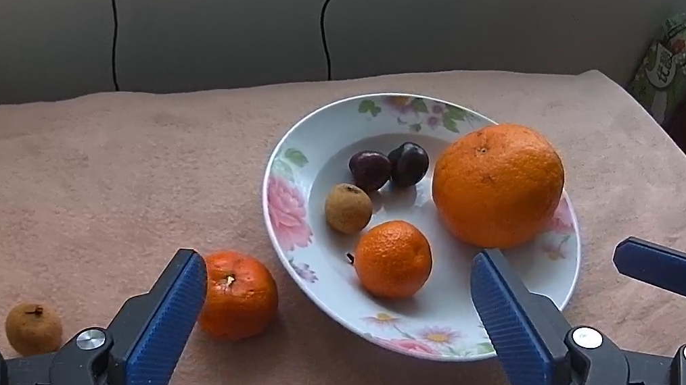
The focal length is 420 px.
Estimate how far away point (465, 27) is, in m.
0.51
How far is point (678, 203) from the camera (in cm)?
28.2
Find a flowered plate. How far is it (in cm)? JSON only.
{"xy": [439, 324], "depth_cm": 17.6}
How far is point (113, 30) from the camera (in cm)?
37.9
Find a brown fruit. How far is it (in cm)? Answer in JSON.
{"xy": [348, 208], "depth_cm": 21.6}
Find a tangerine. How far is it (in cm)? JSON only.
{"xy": [499, 180], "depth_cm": 19.2}
